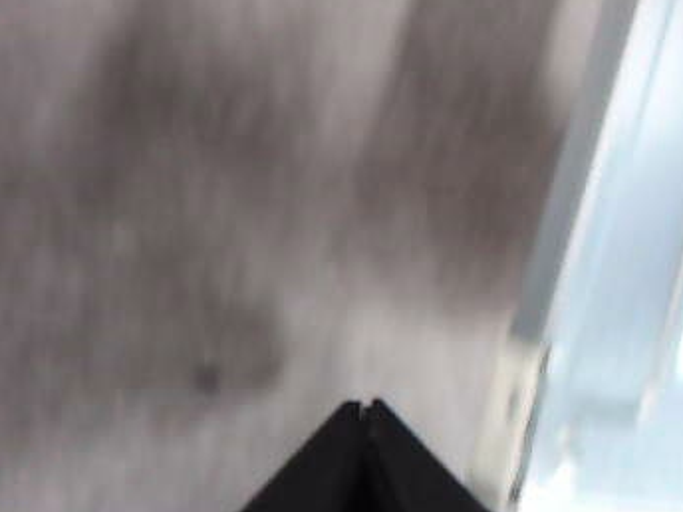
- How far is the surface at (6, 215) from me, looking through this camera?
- 11.0cm
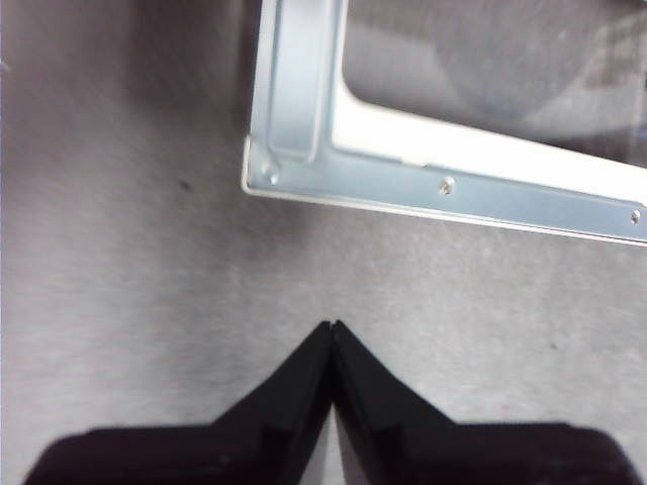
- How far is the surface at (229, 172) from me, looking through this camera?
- 19.4cm
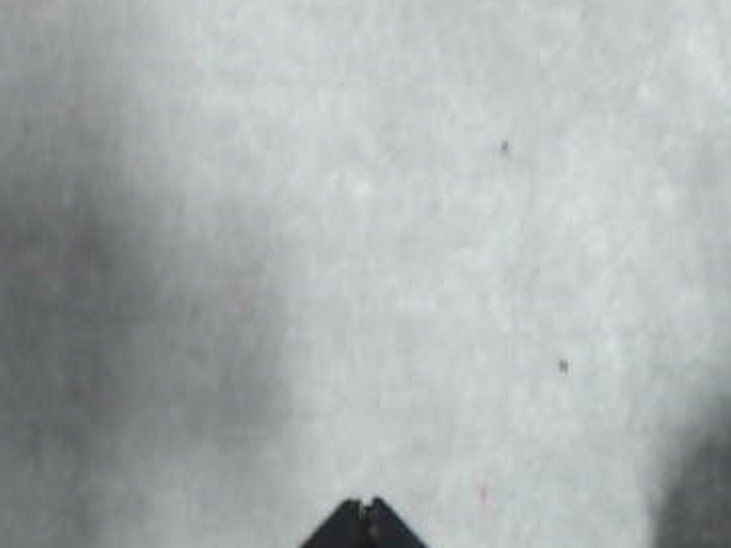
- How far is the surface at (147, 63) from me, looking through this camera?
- 25.9cm
